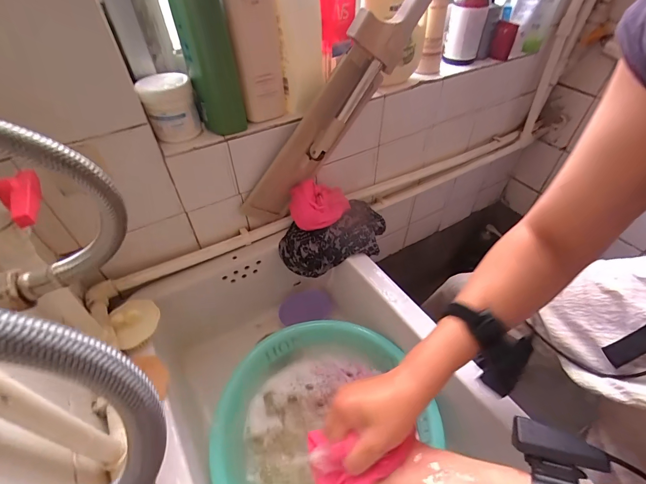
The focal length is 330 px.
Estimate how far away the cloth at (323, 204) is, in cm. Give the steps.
Edge pixels: (288, 206), (350, 206)
Real size ≈ 11.3 cm
Size in the image = 350 - 288 = 62 px
Depth = focal length * real size / size in the image = 330 * 11.3 / 62 = 60.1 cm
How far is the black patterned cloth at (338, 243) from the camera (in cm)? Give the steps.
Edge pixels: (280, 258), (385, 220)
Real size ≈ 21.4 cm
Size in the image = sqrt((385 - 280)^2 + (258 - 220)^2) = 112 px
Depth = focal length * real size / size in the image = 330 * 21.4 / 112 = 63.1 cm
